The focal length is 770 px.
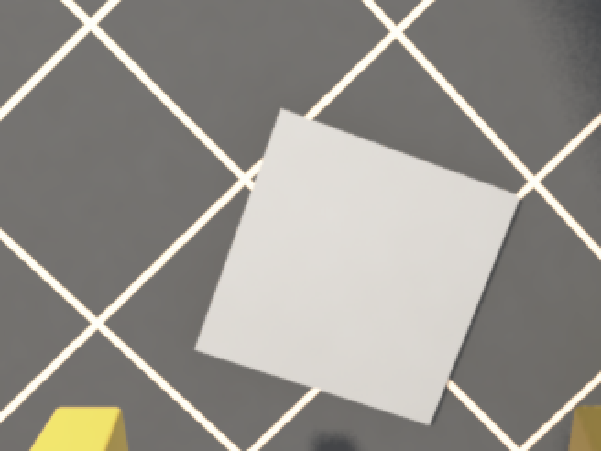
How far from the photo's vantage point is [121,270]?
206 mm

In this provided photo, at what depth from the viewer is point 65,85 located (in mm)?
197

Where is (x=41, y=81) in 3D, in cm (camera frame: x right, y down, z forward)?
(-6.6, -3.7, 19.7)

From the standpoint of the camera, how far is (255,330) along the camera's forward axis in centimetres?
20.7

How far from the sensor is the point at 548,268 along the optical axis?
0.212 meters

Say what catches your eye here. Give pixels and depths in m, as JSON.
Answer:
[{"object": "tile", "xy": [356, 268], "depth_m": 0.205}]

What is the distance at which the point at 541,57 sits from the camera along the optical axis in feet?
0.660

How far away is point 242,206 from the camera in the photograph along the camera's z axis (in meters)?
0.205

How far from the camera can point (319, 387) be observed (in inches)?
8.29

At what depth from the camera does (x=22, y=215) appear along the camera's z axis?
203 mm

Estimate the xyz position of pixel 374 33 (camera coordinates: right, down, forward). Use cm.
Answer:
(1.9, -5.0, 19.8)
